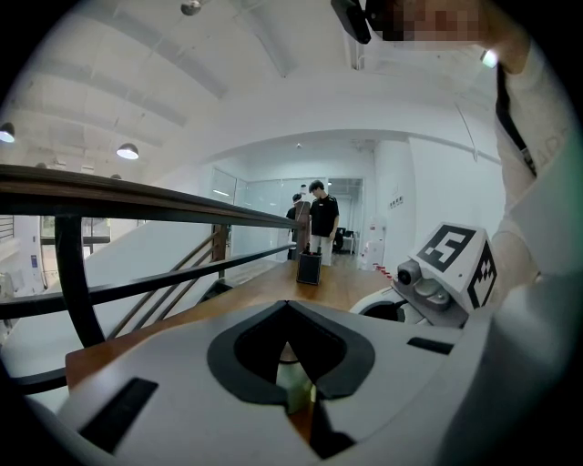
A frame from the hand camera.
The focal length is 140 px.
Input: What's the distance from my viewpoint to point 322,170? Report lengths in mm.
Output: The camera is 3638mm from point 322,170.
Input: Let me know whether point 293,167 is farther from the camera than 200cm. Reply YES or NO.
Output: YES
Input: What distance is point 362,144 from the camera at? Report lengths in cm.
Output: Approximately 305.2cm.
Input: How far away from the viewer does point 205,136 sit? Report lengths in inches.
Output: Roughly 90.2in from the viewpoint.
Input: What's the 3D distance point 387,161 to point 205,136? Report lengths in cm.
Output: approx 373.0cm
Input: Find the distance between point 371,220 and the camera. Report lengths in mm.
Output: Approximately 2514mm.
